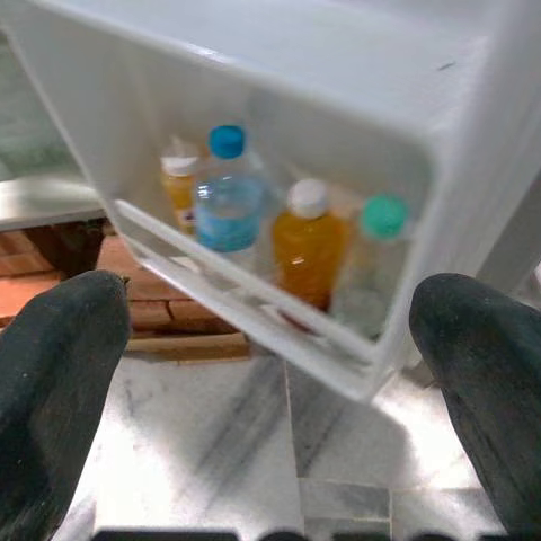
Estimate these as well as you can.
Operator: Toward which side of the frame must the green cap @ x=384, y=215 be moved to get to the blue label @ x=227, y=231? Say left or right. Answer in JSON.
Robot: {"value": "left"}
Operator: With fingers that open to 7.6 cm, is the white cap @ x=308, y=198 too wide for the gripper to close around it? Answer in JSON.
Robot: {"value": false}
